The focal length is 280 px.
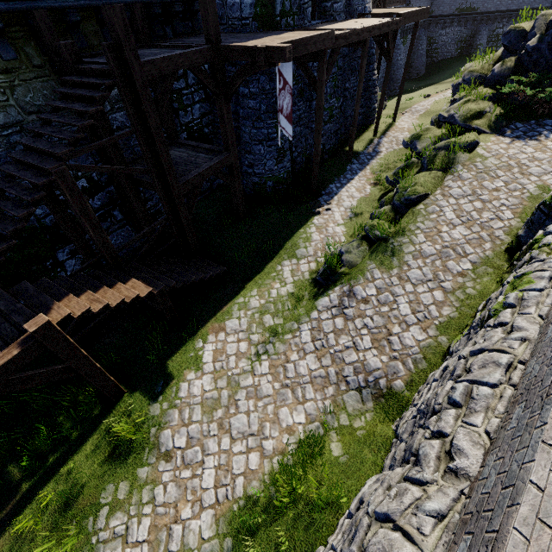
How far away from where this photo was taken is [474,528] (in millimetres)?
2299

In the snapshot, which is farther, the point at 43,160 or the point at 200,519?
the point at 43,160

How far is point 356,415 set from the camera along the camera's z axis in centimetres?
648

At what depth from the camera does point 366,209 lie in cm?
1234

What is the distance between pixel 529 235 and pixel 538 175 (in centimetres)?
410

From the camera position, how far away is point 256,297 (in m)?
9.10

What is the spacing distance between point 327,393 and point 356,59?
1886 cm

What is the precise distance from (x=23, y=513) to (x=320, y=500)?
586 centimetres

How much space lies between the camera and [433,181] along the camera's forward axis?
33.9 ft

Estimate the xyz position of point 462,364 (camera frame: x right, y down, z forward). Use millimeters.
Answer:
(2984, 1413, 4410)

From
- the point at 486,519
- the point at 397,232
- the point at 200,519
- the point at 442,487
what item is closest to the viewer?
the point at 486,519

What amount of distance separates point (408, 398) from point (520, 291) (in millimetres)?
3174

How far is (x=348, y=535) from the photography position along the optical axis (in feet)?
11.4

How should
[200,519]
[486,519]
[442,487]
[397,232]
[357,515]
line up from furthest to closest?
[397,232]
[200,519]
[357,515]
[442,487]
[486,519]

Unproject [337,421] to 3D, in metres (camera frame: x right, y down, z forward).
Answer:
(1.43, 3.38, 6.41)

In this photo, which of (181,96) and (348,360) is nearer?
(348,360)

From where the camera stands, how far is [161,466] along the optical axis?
606cm

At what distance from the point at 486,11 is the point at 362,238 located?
150 ft

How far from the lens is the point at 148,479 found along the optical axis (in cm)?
592

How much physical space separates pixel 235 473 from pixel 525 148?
1455cm

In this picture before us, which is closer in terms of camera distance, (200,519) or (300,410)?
(200,519)

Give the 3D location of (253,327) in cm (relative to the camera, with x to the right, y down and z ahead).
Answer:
(-69, 154, 827)

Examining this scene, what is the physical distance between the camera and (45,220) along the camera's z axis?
29.3ft
